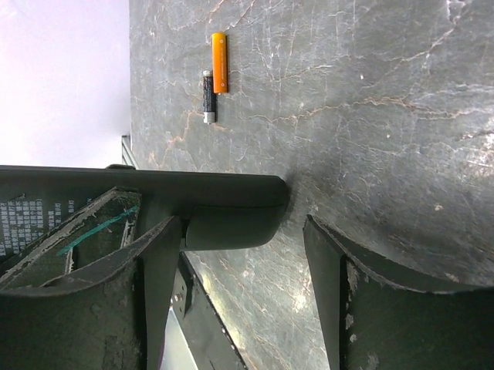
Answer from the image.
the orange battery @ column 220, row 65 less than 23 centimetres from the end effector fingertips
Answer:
yes
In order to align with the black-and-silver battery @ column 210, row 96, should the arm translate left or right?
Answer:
Left!
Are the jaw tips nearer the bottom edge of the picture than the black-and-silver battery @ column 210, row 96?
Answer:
Yes.
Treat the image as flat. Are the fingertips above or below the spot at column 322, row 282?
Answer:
Above.
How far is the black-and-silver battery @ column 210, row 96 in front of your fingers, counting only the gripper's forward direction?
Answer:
Approximately 5.2 inches.
